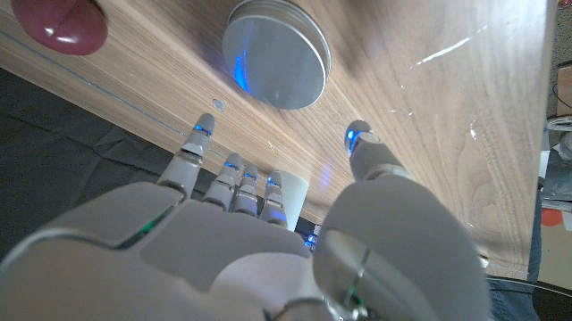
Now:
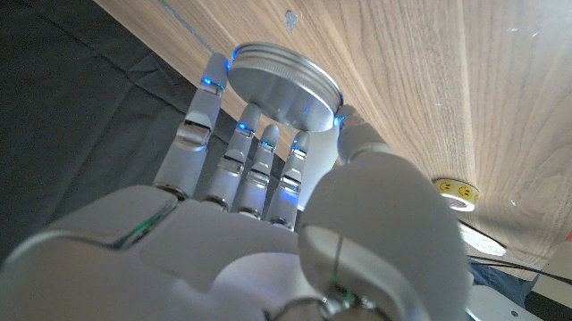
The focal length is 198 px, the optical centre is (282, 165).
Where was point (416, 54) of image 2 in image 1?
[329, 127]
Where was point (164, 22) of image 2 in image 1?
[118, 105]
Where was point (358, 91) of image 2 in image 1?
[299, 150]
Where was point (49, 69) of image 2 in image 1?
[9, 162]
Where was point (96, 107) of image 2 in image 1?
[62, 189]
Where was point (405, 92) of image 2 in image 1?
[336, 150]
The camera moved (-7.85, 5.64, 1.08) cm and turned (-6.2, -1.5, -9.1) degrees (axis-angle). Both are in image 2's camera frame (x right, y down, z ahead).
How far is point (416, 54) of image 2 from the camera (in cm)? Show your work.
Same point in image 1: (329, 127)
Lens distortion: small, but non-square pixels can throw off triangulation
Estimated depth ≈ 22.1 cm
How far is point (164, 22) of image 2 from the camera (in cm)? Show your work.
Same point in image 1: (118, 105)
Lens distortion: small, but non-square pixels can throw off triangulation
Estimated depth ≈ 43.0 cm
